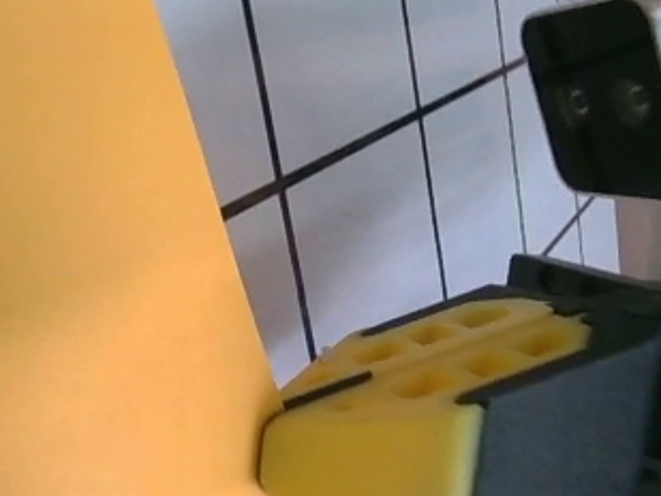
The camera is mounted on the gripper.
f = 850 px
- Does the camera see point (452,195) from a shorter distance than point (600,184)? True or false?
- false
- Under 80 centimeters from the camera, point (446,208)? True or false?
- true
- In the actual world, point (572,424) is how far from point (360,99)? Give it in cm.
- 15.9 centimeters
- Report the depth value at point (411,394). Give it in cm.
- 15.7 centimeters
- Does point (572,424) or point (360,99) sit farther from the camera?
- point (360,99)
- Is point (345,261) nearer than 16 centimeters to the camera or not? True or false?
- false
